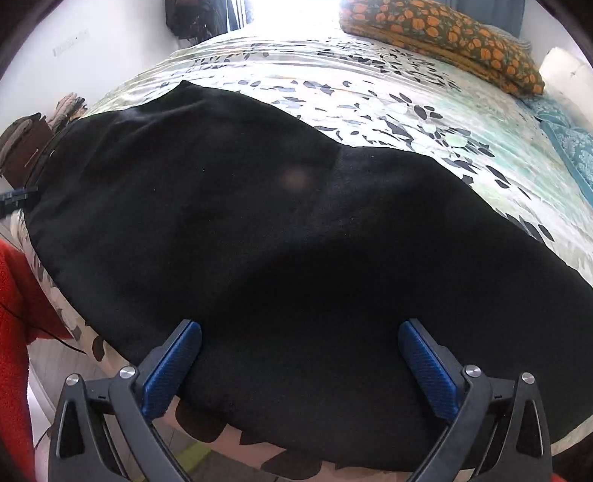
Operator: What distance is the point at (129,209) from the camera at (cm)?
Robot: 13.6 centimetres
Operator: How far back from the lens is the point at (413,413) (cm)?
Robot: 8.0 centimetres
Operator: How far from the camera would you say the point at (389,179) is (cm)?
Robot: 14.0 centimetres
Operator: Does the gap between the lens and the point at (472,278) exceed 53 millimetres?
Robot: Yes
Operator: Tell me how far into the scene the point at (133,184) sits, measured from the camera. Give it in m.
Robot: 0.147 metres
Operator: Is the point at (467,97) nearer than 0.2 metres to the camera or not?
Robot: No
